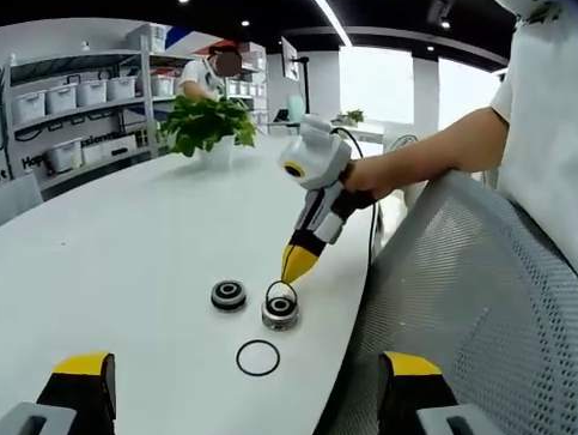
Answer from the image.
Does the green plant seen at x=201, y=125 or the surface at x=250, y=46 sit farther from the camera? Use a full sentence. Between the surface at x=250, y=46 and the green plant seen at x=201, y=125, the one that lies farther from the camera is the surface at x=250, y=46.
Compute the depth difference, the surface at x=283, y=82 minus the surface at x=204, y=267. Use a full sentence. In this image, the surface at x=283, y=82 is behind the surface at x=204, y=267 by roughly 500.9cm.
Let me know whether the surface at x=265, y=381 is farther from the camera than 10cm. yes
what is distance of the surface at x=133, y=197 to the camera
Use a full sentence. Measured from the camera, the surface at x=133, y=197 is 66.7cm away.
Depth reading at the surface at x=158, y=35? Use a full sentence. The distance from the camera to the surface at x=158, y=35 comes out to 207.5cm.
What distance separates the surface at x=450, y=189 from the camera? Use a full sentence. The distance between the lens and the surface at x=450, y=189 is 27.9cm.
Tell me the distance between the surface at x=450, y=189 and the green plant seen at x=201, y=125. Use a full sentence. Going straight from the surface at x=450, y=189 to the green plant seen at x=201, y=125 covers 81.6cm.
